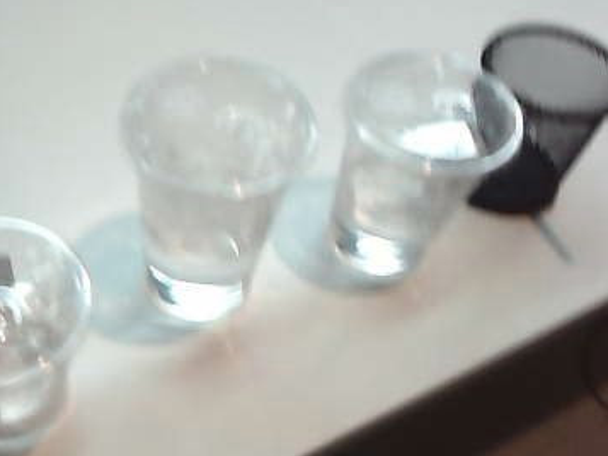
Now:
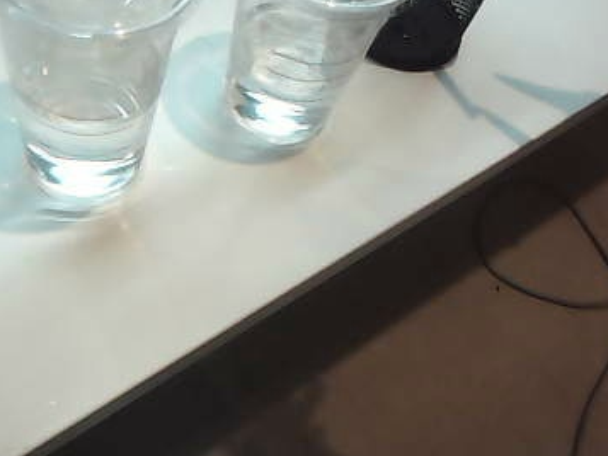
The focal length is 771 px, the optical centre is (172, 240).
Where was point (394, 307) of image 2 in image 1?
[495, 432]
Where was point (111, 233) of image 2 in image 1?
[216, 351]
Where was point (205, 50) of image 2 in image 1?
[311, 192]
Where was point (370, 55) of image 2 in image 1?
[467, 200]
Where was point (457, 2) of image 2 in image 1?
[553, 158]
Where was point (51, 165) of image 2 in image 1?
[168, 287]
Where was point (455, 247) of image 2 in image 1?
[563, 375]
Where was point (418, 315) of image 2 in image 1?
[521, 444]
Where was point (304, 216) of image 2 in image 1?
[397, 348]
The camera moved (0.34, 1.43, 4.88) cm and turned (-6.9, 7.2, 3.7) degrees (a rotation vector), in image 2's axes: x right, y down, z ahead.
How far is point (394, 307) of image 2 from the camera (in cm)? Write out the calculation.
Match in image 1: (495, 432)
Lens distortion: small
Corrected for the turn = (495, 432) rotated by (6.9, -7.2, -3.7) degrees = (389, 313)
Parallax in y = 313 - 307 = 6 px, too small to triangulate
Depth ≈ 126.4 cm
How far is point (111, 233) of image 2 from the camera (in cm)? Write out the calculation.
Match in image 1: (216, 351)
Lens distortion: small
Corrected for the turn = (216, 351) rotated by (6.9, -7.2, -3.7) degrees = (123, 257)
Parallax in y = 257 - 233 = 24 px
Pixels from centre = 257 - 240 = 17 px
Depth = (focal length · move down - pixels from centre · move ahead) / parallax = (771 · 1.43 - 17 · 4.88) / 24 = (1102.53 - 82.96) / 24 = 1019.57 / 24 = 42.5 cm
